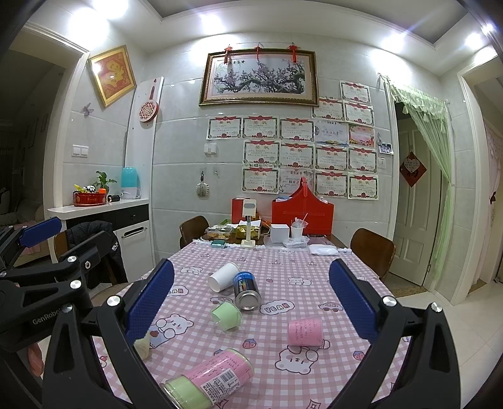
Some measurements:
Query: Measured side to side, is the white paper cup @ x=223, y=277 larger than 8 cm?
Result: Nope.
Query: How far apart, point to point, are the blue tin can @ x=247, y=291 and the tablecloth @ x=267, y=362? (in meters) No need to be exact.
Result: 0.19 m.
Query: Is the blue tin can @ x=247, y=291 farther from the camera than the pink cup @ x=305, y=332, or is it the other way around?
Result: The blue tin can.
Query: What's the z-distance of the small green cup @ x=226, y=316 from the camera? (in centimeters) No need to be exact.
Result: 36 cm.
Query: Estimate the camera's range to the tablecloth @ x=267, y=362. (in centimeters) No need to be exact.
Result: 27 cm.
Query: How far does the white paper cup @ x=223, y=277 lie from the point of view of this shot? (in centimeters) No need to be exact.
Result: 53 cm.
